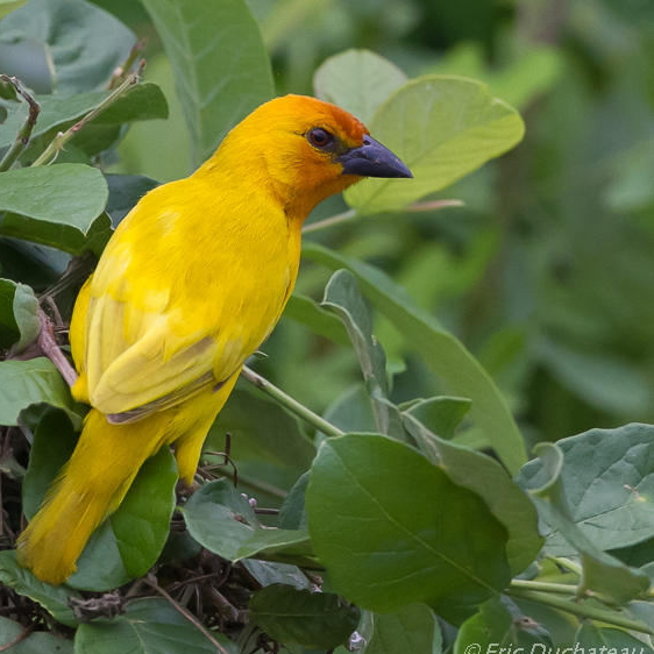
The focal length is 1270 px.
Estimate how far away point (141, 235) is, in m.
0.311
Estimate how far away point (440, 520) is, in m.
0.253
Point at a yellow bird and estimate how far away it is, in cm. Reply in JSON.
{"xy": [192, 305], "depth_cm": 31.1}
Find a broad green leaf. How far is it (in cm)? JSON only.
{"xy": [436, 353], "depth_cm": 31.8}
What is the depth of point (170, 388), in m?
0.298
